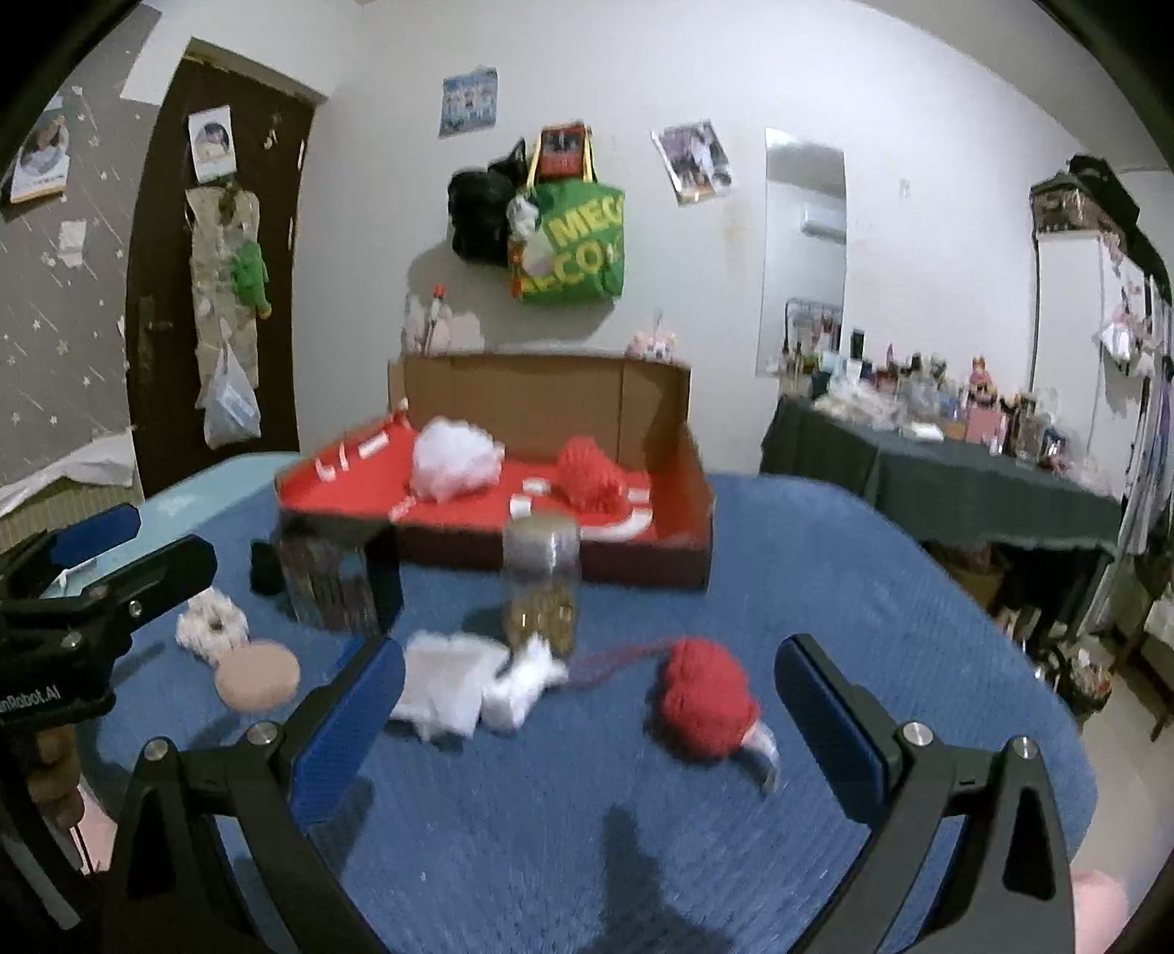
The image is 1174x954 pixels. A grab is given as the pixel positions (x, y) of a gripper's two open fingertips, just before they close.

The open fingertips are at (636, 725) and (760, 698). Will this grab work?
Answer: Yes

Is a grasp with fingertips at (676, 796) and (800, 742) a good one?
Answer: No

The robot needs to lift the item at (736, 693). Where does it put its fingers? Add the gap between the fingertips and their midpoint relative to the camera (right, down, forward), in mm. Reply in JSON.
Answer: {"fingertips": [[638, 729], [756, 691]], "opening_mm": 68, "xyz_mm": [55, 98, 199]}

